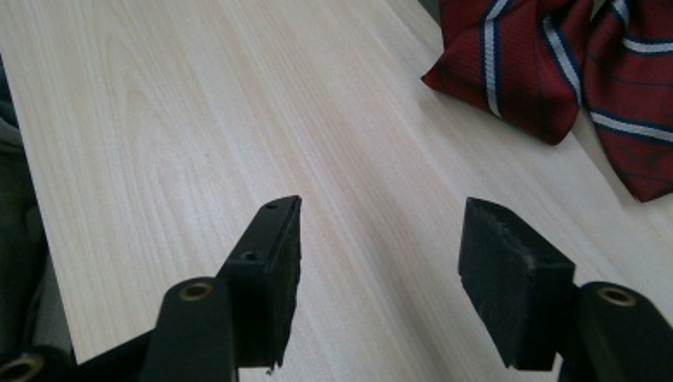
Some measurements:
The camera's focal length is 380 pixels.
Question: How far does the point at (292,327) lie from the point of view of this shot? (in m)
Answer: I'd estimate 0.162 m.

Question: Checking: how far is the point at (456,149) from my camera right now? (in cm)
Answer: 17.1 cm, roughly.

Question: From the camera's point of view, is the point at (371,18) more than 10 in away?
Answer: Nope.

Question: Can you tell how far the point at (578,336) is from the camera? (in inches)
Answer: I'd estimate 2.6 in.

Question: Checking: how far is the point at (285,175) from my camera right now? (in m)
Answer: Roughly 0.183 m.

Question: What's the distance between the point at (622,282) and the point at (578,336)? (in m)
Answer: 0.107 m or so.

